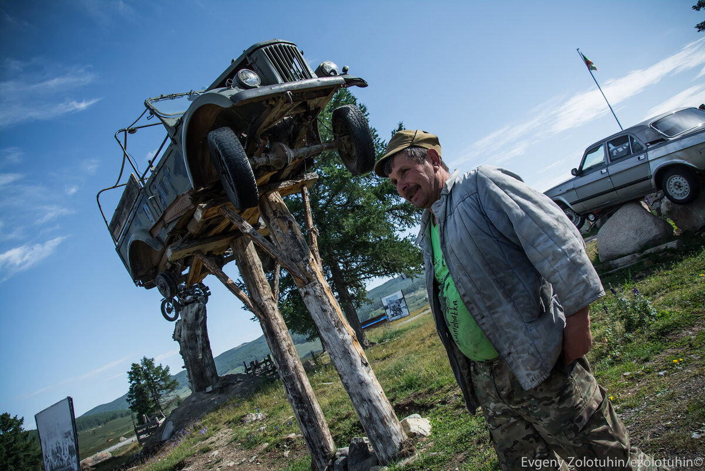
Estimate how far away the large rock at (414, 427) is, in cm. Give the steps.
Opposite edges: (401, 425), (431, 426)
True size ≈ 38.3 cm
Size in pixels = sqrt((431 - 401)^2 + (426 - 425)^2) = 30 px
Focal length ≈ 400 px
Distance = focal length * true size / size in pixels = 400 * 38.3 / 30 = 510.7 cm
